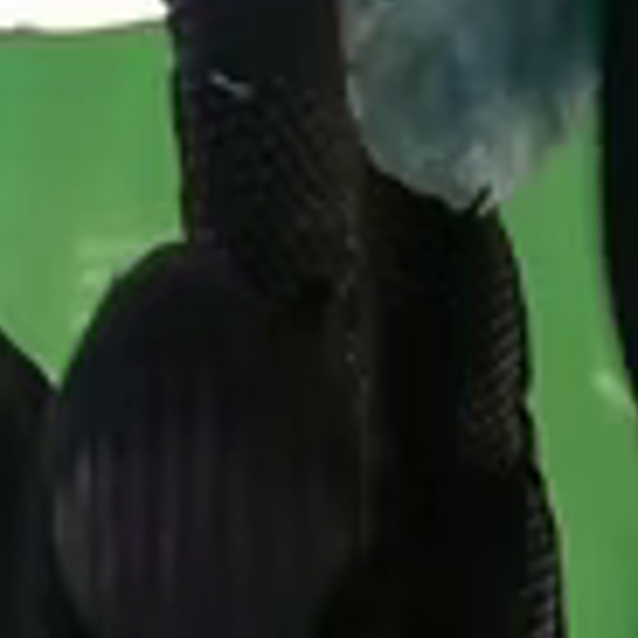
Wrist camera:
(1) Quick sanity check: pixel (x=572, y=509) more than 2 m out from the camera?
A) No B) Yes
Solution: A
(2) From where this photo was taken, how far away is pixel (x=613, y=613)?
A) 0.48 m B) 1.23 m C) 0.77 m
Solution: B
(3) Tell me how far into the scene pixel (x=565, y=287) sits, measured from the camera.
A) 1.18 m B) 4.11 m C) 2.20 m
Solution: A
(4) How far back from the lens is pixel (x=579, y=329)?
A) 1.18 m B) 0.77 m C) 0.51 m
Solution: A
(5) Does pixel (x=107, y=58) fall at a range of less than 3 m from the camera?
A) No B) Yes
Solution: B
